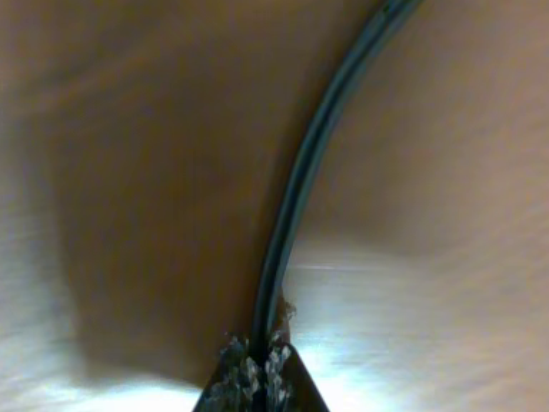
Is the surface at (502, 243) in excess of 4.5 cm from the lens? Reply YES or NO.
YES.
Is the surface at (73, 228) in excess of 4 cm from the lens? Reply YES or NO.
YES.
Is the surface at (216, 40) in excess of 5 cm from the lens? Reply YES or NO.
YES.
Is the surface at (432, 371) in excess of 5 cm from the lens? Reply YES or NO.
YES.
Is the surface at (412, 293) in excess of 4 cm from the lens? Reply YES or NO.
YES.
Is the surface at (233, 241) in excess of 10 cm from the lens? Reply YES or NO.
NO.
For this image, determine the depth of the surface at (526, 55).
8.6 cm.
